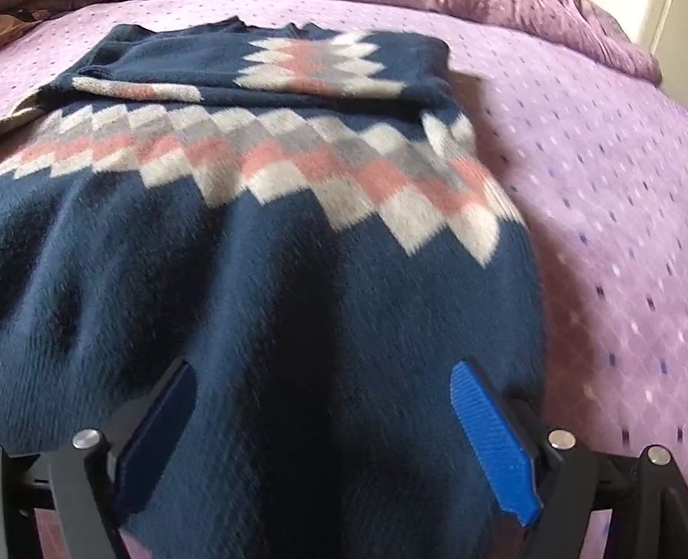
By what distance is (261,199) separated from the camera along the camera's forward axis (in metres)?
0.21

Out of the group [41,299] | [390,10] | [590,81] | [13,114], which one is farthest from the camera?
[390,10]

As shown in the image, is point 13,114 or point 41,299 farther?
point 13,114

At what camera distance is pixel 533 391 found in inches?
5.81

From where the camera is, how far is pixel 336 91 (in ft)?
1.00

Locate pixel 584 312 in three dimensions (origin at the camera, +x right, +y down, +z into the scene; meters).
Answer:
(0.150, 0.022, 0.204)

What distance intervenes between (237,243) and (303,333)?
0.215 feet

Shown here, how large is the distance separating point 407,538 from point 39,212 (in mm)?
263

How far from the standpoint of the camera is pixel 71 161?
0.23 m

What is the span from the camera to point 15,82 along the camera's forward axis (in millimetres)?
380

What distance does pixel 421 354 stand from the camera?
0.17 m

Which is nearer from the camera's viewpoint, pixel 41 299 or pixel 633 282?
pixel 41 299

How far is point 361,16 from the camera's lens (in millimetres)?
575

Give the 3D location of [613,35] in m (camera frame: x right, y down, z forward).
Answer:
(0.799, -0.679, 0.728)

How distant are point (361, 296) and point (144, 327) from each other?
0.345 feet

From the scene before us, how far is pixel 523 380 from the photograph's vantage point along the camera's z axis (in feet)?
0.50

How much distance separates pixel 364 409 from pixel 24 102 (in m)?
0.44

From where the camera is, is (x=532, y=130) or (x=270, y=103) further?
(x=532, y=130)

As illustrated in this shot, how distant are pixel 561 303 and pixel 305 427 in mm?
167

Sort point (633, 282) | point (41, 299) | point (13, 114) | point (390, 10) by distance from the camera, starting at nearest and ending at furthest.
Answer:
point (41, 299) < point (633, 282) < point (13, 114) < point (390, 10)

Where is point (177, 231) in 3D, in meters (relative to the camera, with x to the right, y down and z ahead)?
(-0.091, -0.025, 0.195)

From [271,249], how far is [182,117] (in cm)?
19.4

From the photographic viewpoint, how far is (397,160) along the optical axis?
268 millimetres
